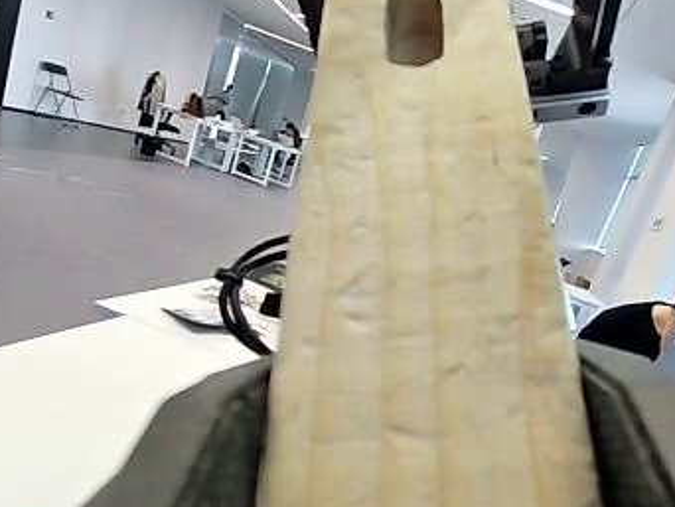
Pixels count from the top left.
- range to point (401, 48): 4.2 inches.
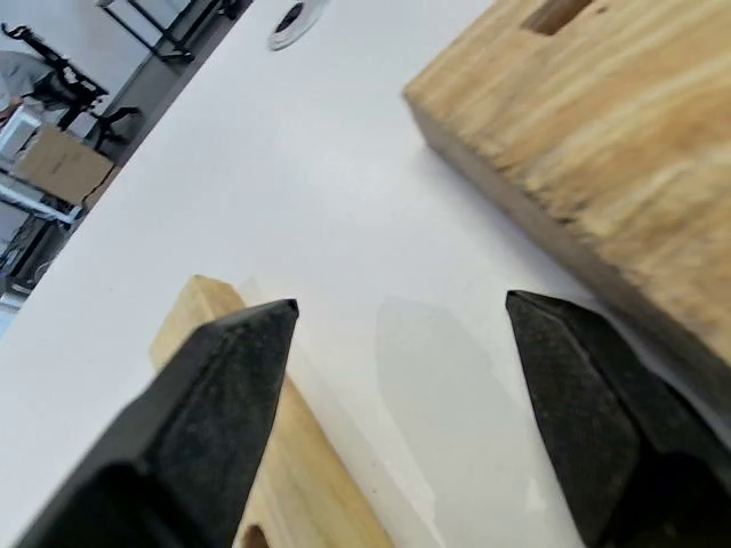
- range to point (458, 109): 4.2 inches.
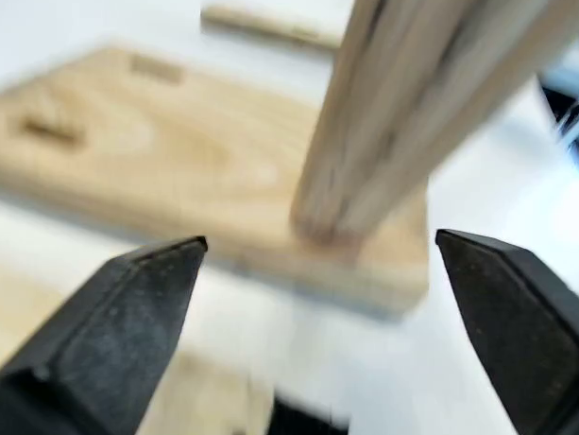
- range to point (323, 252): 5.4 inches.
